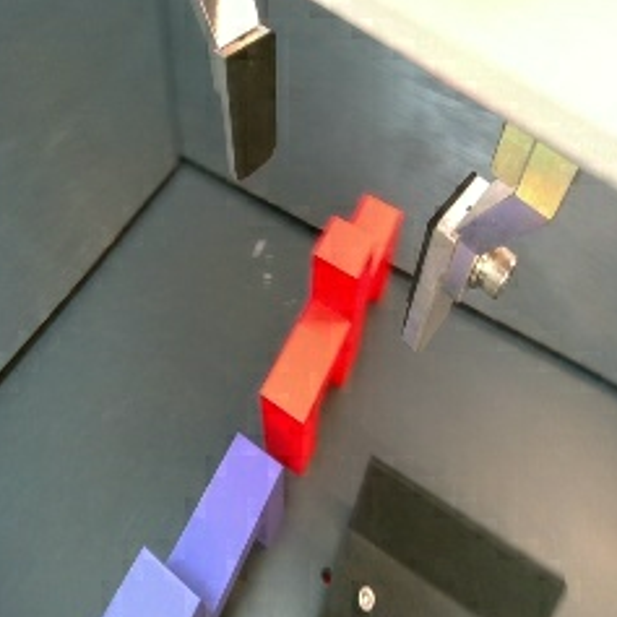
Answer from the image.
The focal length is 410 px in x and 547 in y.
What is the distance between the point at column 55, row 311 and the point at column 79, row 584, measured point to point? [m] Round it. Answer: 0.18 meters
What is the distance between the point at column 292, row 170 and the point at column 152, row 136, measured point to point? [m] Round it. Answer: 0.15 meters
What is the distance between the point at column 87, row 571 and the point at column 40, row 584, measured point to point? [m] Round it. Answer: 0.03 meters
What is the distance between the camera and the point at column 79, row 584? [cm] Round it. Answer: 25 centimeters
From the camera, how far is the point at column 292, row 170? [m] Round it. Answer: 0.40 meters
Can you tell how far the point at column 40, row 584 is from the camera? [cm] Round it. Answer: 25 centimeters
